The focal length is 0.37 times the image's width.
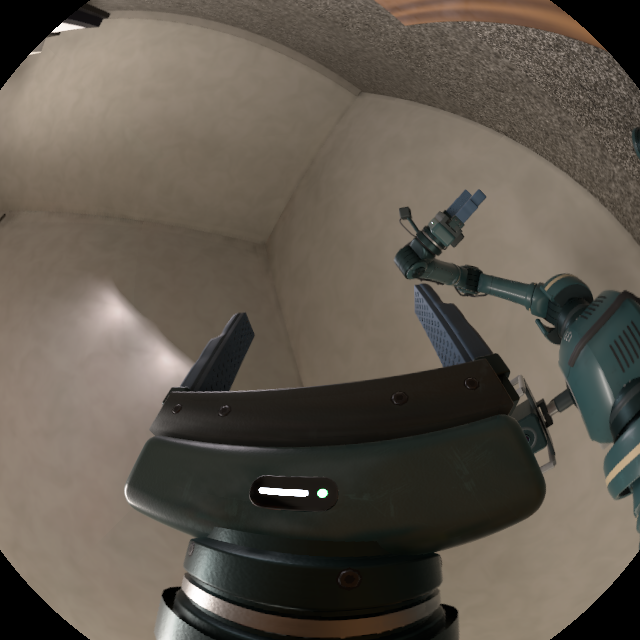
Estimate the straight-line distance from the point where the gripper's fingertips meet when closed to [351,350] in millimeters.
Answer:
2354

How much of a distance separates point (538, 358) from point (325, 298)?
2.339 metres

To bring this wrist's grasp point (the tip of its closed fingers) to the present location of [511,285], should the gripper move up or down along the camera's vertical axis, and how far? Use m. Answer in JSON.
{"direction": "up", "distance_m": 0.089}

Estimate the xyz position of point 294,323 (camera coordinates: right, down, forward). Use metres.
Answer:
(-0.372, 0.051, 3.454)

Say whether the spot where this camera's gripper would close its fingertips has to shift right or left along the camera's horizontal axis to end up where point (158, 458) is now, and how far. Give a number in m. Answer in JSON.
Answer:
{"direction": "left", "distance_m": 0.052}

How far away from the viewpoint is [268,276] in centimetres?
419.1

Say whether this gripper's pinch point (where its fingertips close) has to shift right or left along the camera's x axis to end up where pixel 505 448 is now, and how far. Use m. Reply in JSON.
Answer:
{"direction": "right", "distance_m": 0.034}

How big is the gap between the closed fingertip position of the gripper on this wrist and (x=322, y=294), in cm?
282.7

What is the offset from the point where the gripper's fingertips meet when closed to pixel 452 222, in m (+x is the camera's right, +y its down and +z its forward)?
(0.238, -0.174, 0.212)

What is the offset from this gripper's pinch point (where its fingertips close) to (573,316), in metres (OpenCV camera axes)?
(0.528, -0.002, 0.142)

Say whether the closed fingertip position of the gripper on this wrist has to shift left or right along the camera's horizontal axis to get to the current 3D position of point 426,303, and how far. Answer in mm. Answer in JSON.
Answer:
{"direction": "right", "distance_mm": 51}

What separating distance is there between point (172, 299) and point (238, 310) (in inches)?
38.79

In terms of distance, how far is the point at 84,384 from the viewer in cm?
150.8

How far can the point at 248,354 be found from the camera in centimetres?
297.2

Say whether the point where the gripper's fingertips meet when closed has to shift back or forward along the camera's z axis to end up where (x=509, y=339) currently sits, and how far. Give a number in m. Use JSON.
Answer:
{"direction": "forward", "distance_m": 1.074}

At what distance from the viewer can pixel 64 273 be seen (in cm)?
185.4

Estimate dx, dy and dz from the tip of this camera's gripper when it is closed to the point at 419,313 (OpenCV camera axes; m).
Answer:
(0.054, 0.002, -0.019)

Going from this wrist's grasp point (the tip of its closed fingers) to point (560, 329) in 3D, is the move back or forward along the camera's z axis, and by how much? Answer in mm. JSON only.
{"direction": "forward", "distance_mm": 185}

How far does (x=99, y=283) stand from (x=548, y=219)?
15.312 feet

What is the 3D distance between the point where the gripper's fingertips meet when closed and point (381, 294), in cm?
214.0
